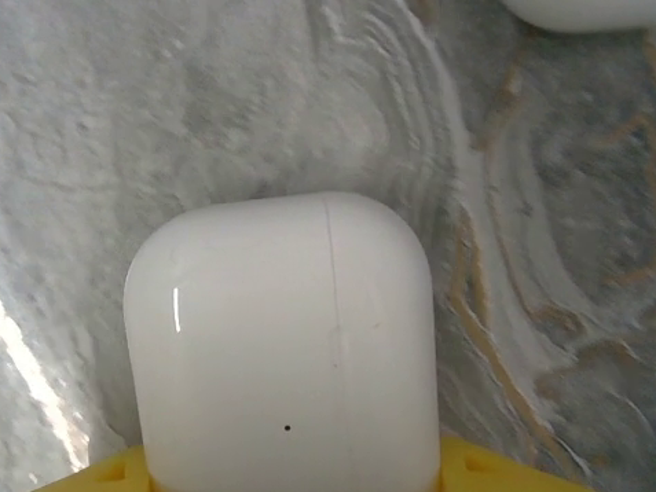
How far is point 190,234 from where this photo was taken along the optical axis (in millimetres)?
74

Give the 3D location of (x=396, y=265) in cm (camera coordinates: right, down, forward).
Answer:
(0.9, 0.3, 7.5)

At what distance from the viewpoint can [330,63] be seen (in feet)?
0.30

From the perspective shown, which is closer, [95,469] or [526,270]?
[95,469]

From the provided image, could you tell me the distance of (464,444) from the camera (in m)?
0.09

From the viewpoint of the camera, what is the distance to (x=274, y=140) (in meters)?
0.09

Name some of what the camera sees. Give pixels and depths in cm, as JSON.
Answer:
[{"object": "held white case", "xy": [285, 379], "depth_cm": 7.2}]

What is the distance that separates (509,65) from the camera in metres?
0.10

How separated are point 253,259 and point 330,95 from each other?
0.04 meters

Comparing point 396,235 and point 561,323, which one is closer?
point 396,235

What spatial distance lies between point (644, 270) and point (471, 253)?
1.28 inches

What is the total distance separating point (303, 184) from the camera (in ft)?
0.30

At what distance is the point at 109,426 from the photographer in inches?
3.60

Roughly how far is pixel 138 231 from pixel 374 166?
0.137 feet

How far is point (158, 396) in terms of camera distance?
0.07 metres

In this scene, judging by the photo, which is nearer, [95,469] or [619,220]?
[95,469]

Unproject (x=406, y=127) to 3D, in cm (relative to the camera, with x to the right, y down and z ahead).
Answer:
(1.3, -2.0, 9.3)

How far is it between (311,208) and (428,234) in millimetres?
27
